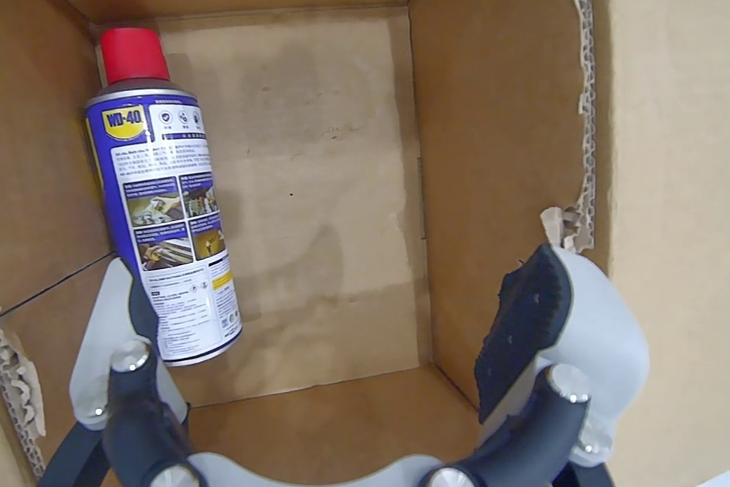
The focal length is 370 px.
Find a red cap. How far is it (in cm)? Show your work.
Pixel: (130, 52)
Edge pixels: (103, 56), (162, 52)
Size in pixels = √((162 − 103)² + (56 − 52)²) = 59 px
Physical size ≈ 3.1 cm
Depth = focal length × physical size / size in pixels = 370 × 3.1 / 59 = 19.4 cm
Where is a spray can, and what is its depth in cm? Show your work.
Pixel: (144, 127)
Edge pixels: (124, 28), (195, 363)
Size in pixels = √((195 − 124)² + (363 − 28)²) = 342 px
Physical size ≈ 19.2 cm
Depth = focal length × physical size / size in pixels = 370 × 19.2 / 342 = 20.8 cm
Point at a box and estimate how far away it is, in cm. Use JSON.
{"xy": [394, 42], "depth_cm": 26.4}
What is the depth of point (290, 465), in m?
0.23
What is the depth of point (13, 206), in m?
0.14
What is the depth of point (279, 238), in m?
0.28
